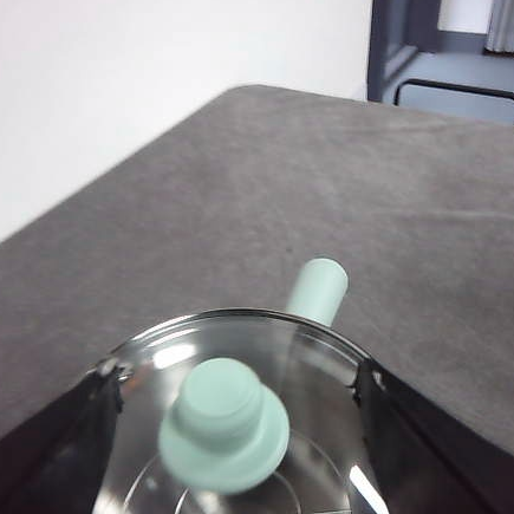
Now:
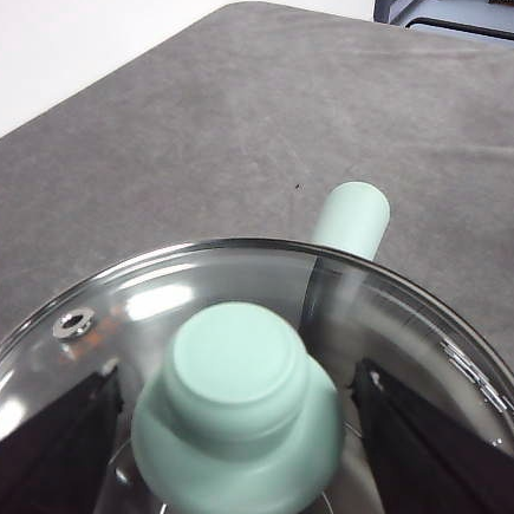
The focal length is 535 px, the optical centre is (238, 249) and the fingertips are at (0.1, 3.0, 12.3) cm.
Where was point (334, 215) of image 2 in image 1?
[302, 287]
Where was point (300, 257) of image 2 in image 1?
[274, 323]
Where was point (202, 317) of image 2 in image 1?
[201, 367]
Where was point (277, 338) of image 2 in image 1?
[245, 380]
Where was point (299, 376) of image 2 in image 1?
[255, 400]
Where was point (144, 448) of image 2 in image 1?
[167, 448]
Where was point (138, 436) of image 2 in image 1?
[163, 441]
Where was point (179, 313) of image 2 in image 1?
[188, 364]
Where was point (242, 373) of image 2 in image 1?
[223, 400]
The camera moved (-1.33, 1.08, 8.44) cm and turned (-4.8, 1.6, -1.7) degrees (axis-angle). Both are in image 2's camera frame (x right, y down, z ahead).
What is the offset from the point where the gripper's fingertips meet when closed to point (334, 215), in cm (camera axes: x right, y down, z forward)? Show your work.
Same point in image 1: (302, 287)
Lens distortion: small
Corrected for the turn = (302, 287) rotated by (4.8, -1.6, 1.7) degrees = (286, 244)
Disparity in x = 286 − 334 = -48 px
Pixels from centre = 286 − 238 = 48 px
Depth = (focal length × move right − pixels from centre × move ahead) / disparity = (535 × (-1.33) − 48 × 8.44) / (-48) = (-711.55 − 405.12) / (-48) = -1116.67 / (-48) = 23.3 cm
Right of the camera = (x − centre x) × depth / focal length = (334 − 238) × 23.3 / 535 = 4.2 cm
Down from the camera = (y − centre y) × depth / focal length = (215 − 249) × 23.3 / 535 = -1.5 cm
From the fingertips = (right, down, depth) − fingertips = (4.2, -1.5, 23.3) − (0.1, 3.0, 12.3) = (4.1, -4.5, 11.0) cm
Would the fingertips close on that exact spot? no
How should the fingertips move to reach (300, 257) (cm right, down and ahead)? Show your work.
Same point in image 1: (274, 323)
Lens distortion: small
Corrected for the turn = (274, 323) rotated by (4.8, -1.6, 1.7) degrees = (257, 278)
Disparity in x = 257 − 300 = -43 px
Pixels from centre = 257 − 238 = 19 px
Depth = (focal length × move right − pixels from centre × move ahead) / disparity = (535 × (-1.33) − 19 × 8.44) / (-43) = (-711.55 − 160.36) / (-43) = -871.91 / (-43) = 20.3 cm
Right of the camera = (x − centre x) × depth / focal length = (300 − 238) × 20.3 / 535 = 2.4 cm
Down from the camera = (y − centre y) × depth / focal length = (257 − 249) × 20.3 / 535 = 0.3 cm
From the fingertips = (right, down, depth) − fingertips = (2.4, 0.3, 20.3) − (0.1, 3.0, 12.3) = (2.3, -2.7, 8.0) cm
Would the fingertips close on that exact spot? no
